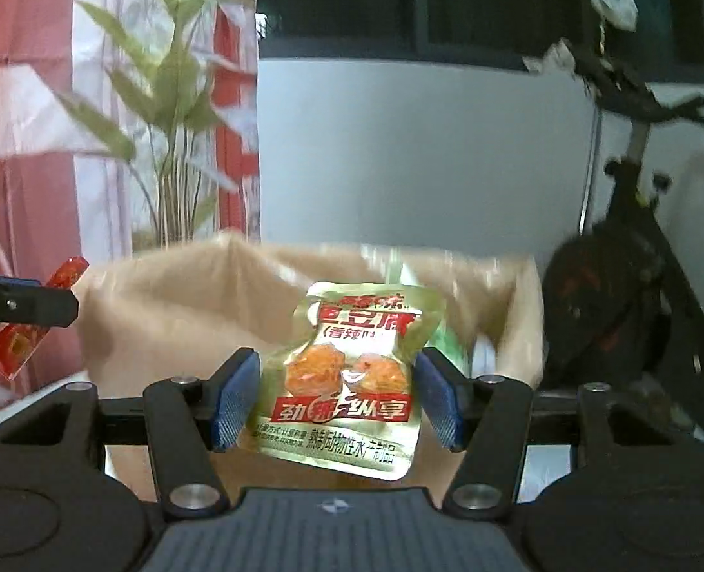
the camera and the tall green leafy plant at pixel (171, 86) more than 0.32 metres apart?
yes
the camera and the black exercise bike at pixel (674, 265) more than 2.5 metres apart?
no
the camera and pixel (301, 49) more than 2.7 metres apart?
no
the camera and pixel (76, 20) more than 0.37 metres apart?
yes
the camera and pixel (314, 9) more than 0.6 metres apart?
yes
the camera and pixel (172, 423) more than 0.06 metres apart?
yes
